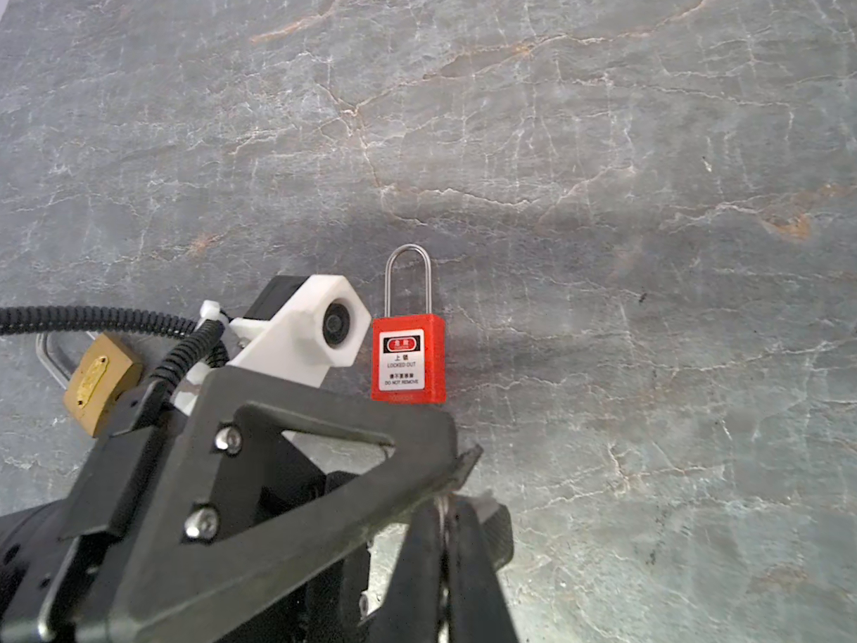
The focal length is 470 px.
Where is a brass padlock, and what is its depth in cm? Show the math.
Position in the image: (107, 372)
Edge pixels: (73, 417), (127, 347)
Size in the image = sqrt((127 - 73)^2 + (417 - 347)^2) = 88 px
Physical size ≈ 6.0 cm
Distance = focal length * physical size / size in the image = 470 * 6.0 / 88 = 32.0 cm
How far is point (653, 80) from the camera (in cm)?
27.4
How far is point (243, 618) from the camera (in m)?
0.11
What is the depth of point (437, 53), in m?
0.33
